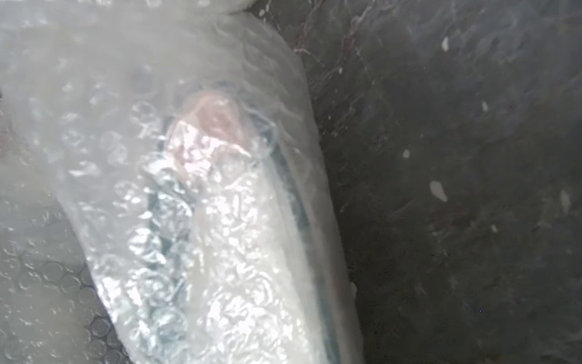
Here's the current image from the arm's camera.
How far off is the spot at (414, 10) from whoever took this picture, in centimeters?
Approximately 10.4 centimeters.
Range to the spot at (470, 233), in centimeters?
9.8 centimeters, roughly.
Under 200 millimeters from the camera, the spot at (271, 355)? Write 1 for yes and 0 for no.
1
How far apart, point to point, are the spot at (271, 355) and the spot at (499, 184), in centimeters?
~8.6 centimeters
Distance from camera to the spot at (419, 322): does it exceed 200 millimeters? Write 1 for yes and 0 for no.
0
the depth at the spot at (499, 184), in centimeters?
It's roughly 9.1 centimeters from the lens.
